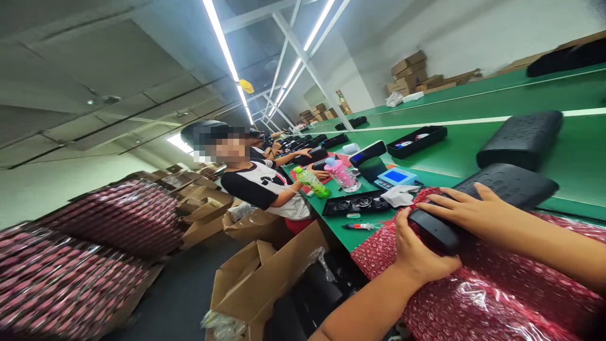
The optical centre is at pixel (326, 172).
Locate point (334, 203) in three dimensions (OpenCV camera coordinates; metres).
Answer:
(0.031, 0.153, 0.555)

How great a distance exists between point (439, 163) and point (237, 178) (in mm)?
891

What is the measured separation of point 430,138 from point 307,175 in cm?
54.7

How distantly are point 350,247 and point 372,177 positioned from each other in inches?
12.20

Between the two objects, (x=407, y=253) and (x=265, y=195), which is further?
(x=265, y=195)

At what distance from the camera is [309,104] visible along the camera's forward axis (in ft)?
23.257

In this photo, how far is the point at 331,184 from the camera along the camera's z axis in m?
0.710

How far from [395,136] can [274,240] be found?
1.487 meters

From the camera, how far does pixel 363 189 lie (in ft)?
1.913

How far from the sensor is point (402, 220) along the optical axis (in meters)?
0.273

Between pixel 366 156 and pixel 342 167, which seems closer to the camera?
pixel 342 167

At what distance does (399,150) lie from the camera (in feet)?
2.158

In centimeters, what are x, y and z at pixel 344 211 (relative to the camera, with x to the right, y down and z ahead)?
(6.3, 17.7, 51.3)

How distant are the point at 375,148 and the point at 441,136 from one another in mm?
264

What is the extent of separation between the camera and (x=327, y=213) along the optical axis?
1.751 ft

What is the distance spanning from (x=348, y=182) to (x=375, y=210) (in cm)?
15.8

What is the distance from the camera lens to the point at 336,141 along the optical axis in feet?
4.291

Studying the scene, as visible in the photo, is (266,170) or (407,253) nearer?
(407,253)

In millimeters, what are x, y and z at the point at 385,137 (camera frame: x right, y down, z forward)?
(472, -367, 1189)

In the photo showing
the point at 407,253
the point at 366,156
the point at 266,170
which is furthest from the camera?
the point at 266,170

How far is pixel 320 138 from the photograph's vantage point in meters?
1.711

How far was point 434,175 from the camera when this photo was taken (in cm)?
50.4

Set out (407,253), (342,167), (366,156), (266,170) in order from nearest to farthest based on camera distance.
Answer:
(407,253) < (342,167) < (366,156) < (266,170)
